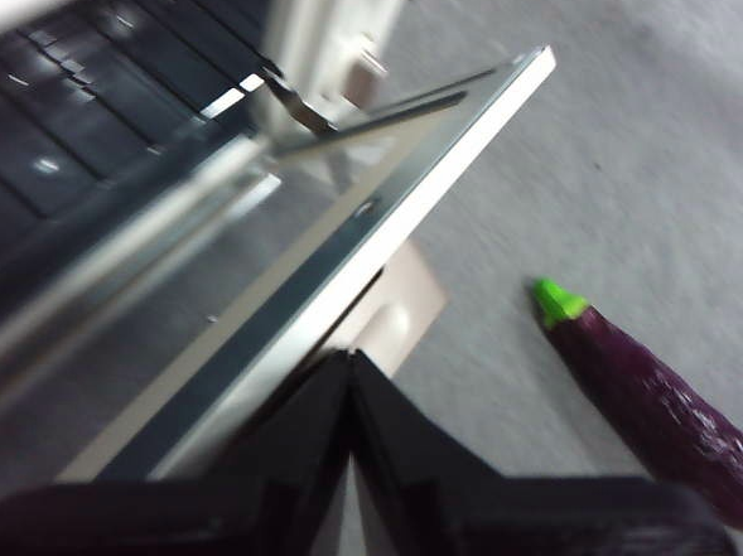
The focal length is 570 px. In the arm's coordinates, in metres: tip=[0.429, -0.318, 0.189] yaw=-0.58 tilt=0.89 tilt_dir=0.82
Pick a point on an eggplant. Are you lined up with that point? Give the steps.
Eggplant: pixel (683, 439)
Spot straight below the gripper: (276, 492)
Offset right in the picture ≈ 0.207 m
Offset up in the picture ≈ 0.027 m
Picture right, in the arm's axes = (cos(yaw), sin(yaw)) = (cos(-0.58), sin(-0.58)) = (0.836, -0.548)
Picture up, in the arm's axes = (-sin(yaw), cos(yaw)) = (0.548, 0.836)
Move = offset right * picture right + offset up * picture up = 0.207 * (0.836, -0.548) + 0.027 * (0.548, 0.836) = (0.188, -0.091) m
Target = tip + move = (0.429, -0.318) + (0.188, -0.091) = (0.617, -0.409) m
Length of the move = sqrt(0.188^2 + (-0.091)^2) = 0.209 m
Lined up (within 0.02 m)? 0.209 >= 0.02, so no
